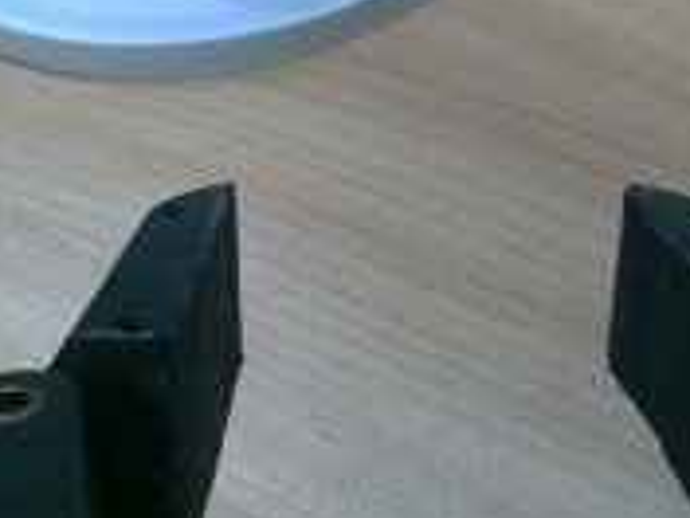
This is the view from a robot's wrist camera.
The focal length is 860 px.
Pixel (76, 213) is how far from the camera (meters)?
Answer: about 0.198 m
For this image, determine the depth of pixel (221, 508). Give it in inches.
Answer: about 6.4 in
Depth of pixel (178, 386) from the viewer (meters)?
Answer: about 0.075 m
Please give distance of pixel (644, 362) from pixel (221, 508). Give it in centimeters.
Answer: about 9.3 cm
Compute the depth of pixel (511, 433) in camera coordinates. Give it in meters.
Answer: about 0.167 m
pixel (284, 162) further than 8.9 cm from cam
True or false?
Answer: true
